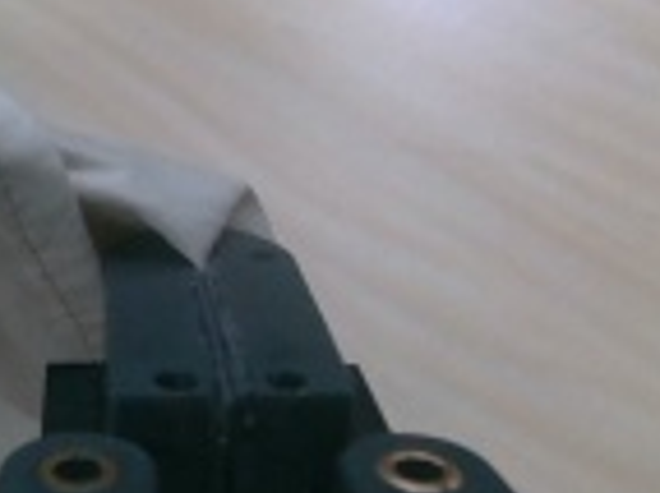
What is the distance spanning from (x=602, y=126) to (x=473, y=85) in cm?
4.0

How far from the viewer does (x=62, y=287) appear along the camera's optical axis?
0.131 metres

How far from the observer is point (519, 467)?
0.820 feet

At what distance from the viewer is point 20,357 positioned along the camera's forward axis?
15.0cm

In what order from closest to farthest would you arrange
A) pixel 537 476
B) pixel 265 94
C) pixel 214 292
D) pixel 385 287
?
pixel 214 292 → pixel 537 476 → pixel 385 287 → pixel 265 94

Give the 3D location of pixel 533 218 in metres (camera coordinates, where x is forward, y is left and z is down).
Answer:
(0.297, -0.054, -0.008)

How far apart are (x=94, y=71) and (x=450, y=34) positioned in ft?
0.395

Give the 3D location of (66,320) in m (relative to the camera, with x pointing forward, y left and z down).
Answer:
(0.136, 0.037, 0.010)

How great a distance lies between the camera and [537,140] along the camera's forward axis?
31.7 centimetres

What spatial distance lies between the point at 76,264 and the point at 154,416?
0.169ft

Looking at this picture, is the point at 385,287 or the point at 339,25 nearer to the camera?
the point at 385,287

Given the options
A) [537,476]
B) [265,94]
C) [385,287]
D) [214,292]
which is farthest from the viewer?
[265,94]

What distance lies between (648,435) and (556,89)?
121mm

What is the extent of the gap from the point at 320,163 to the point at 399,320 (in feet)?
0.200

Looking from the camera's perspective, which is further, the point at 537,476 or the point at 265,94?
the point at 265,94

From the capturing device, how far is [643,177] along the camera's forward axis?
30.9cm

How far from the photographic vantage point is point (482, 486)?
0.075 meters

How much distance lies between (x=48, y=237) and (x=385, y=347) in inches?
6.19

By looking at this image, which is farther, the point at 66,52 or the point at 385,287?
the point at 66,52

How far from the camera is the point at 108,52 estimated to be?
0.348 m

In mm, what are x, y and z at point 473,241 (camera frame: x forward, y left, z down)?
(291, -37, -1)

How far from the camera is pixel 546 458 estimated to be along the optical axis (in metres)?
0.252

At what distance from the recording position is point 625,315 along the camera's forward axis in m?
0.277
